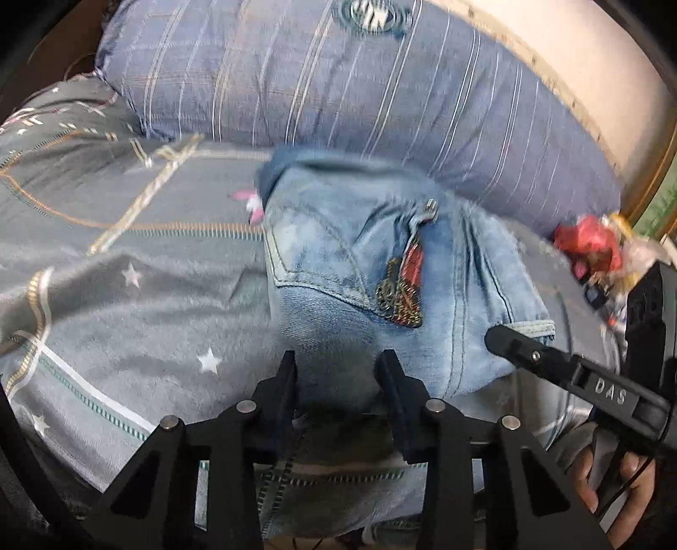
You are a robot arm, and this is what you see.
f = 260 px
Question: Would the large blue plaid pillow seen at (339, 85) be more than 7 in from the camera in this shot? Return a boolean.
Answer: true

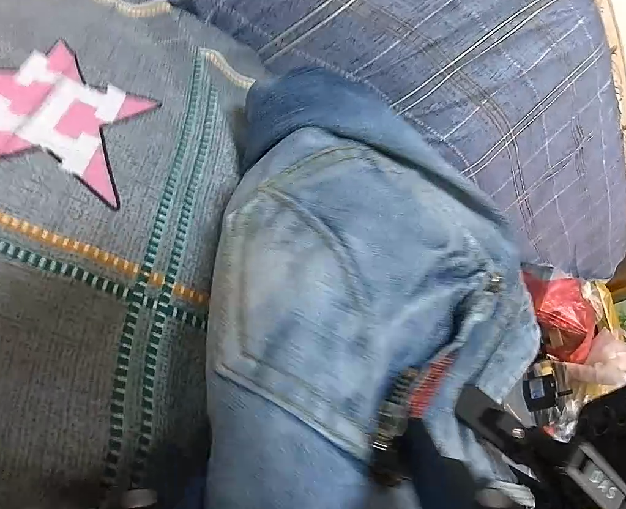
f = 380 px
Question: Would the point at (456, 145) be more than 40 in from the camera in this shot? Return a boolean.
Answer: false

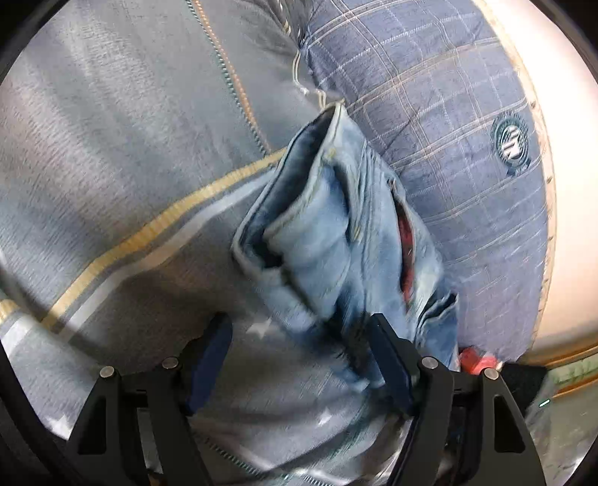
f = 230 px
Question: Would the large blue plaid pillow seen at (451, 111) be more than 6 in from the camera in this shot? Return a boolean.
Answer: true

